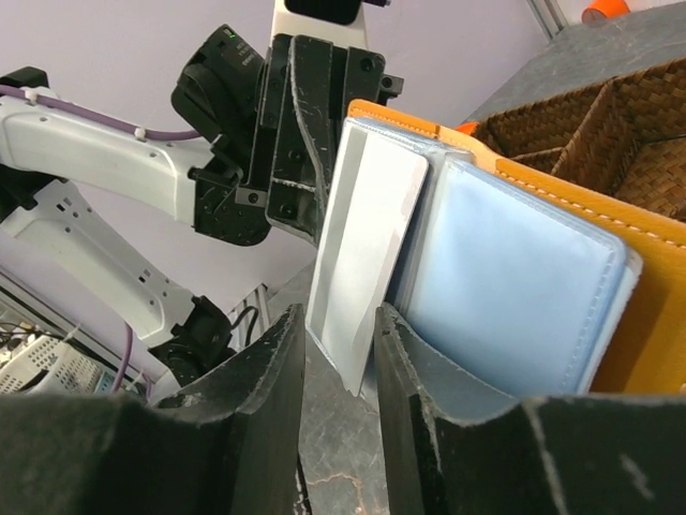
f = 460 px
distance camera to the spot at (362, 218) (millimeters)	156
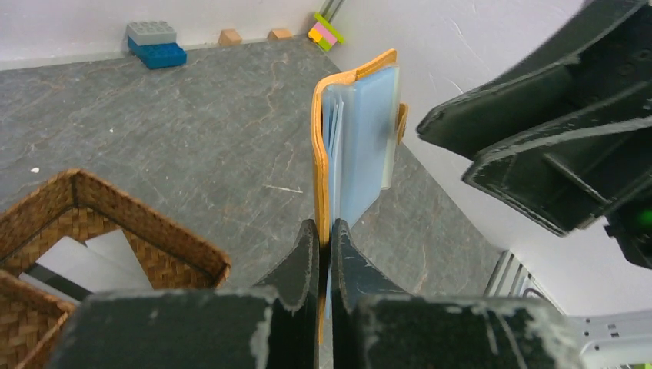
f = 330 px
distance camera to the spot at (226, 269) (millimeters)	348
